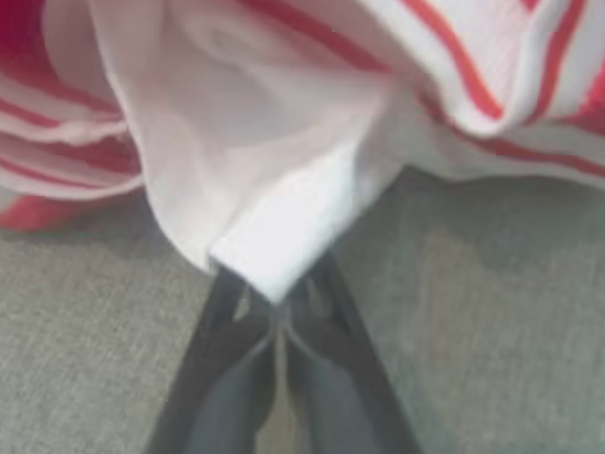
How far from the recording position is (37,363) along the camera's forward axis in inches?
5.17

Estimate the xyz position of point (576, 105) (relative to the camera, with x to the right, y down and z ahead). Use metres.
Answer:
(0.036, -0.016, 0.082)

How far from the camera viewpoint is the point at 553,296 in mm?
133

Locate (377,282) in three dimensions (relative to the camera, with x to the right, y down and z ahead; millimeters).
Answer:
(16, 12, 136)

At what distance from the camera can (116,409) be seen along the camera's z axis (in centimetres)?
12.7

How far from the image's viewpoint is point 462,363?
12.9 cm

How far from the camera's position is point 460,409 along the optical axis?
126mm

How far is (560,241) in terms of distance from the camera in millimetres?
138

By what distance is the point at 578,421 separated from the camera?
0.124m

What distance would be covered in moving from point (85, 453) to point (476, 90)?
0.329ft

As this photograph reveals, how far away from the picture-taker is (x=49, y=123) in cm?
10.4

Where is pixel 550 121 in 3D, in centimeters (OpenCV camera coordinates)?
(3.3, -1.4, 8.4)

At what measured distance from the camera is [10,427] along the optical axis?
12.7 cm
